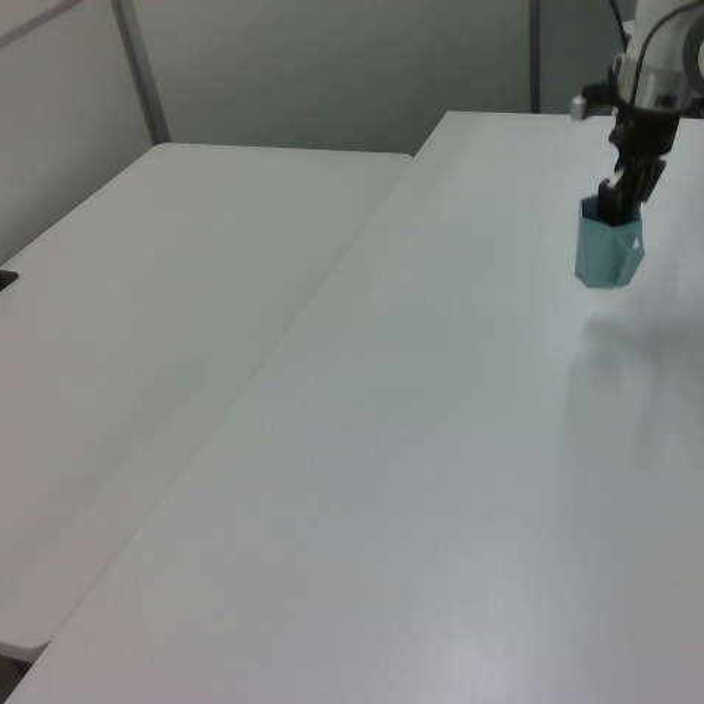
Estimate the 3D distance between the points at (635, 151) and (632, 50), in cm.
11.9
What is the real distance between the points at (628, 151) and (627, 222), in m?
0.109
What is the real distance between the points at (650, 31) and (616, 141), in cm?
14.2
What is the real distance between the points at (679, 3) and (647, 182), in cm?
23.7
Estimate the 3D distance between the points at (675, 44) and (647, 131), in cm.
10.6
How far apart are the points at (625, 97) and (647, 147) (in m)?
0.066
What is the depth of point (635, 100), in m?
1.056
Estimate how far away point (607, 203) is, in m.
1.147
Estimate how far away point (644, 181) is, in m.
1.150
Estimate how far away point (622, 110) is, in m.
1.089
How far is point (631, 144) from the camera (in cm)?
109.1
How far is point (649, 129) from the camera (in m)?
1.073
